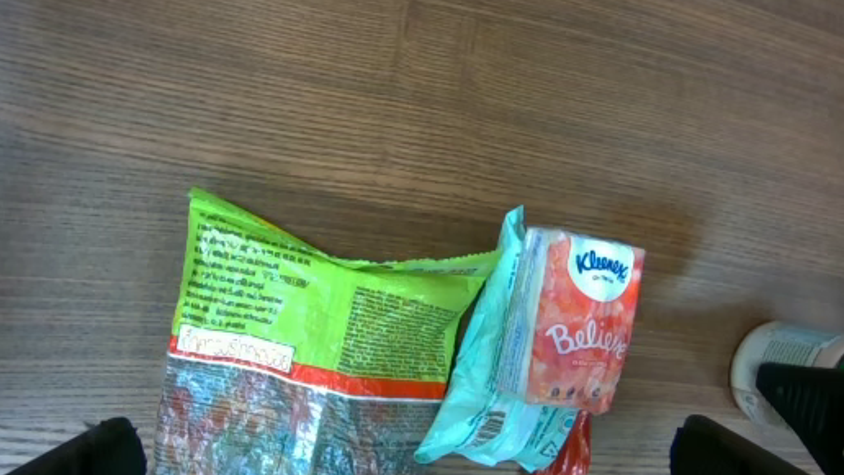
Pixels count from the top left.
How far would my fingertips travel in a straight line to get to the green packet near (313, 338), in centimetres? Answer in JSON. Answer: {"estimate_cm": 14.1}
